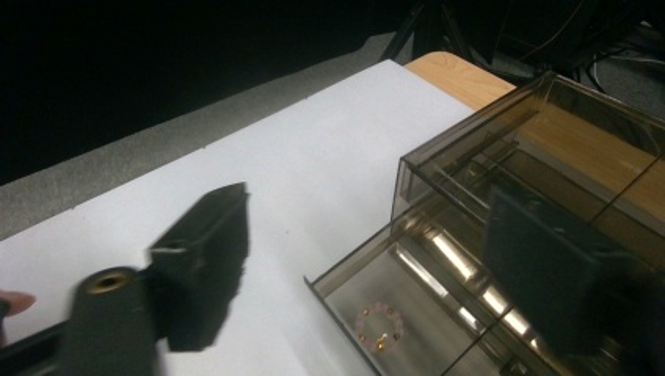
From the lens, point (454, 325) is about 22.3 centimetres away.
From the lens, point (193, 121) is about 132.2 centimetres away.
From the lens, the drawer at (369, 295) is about 24.0 centimetres away.
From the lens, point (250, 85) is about 140.0 centimetres away.
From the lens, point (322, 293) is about 19.7 centimetres away.
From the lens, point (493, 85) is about 40.7 centimetres away.
